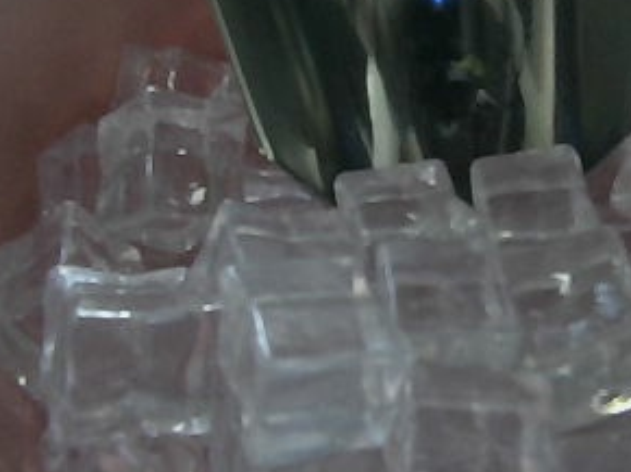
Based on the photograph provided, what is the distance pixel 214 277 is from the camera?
141 millimetres

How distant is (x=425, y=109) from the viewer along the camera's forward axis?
168mm

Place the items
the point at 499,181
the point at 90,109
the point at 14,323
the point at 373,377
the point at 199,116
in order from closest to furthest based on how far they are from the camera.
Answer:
the point at 373,377 → the point at 499,181 → the point at 14,323 → the point at 199,116 → the point at 90,109

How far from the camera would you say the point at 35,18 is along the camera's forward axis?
202mm

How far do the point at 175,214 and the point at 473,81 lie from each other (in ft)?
0.20

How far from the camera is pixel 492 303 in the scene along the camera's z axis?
129 mm

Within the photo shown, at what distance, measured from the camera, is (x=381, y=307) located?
12.9cm

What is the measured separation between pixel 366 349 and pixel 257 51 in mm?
67

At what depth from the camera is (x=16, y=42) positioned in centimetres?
19.9

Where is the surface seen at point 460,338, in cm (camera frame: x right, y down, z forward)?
(1.8, 1.3, 12.6)

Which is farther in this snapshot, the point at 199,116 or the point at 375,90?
the point at 199,116

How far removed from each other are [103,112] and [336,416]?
12.1 cm

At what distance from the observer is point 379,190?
159mm

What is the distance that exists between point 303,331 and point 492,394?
0.03m

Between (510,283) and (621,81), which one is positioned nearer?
(510,283)

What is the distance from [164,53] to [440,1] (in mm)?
84

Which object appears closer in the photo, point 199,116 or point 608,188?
point 608,188

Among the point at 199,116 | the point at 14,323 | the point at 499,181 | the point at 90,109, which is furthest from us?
the point at 90,109

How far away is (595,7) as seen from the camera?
0.16 m

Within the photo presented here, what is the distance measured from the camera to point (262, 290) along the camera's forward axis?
0.13m

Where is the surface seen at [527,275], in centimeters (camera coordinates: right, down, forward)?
(2.8, 0.5, 13.2)

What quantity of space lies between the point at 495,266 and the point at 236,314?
0.04 metres

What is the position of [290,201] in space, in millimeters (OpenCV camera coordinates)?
(-5, -6, 187)
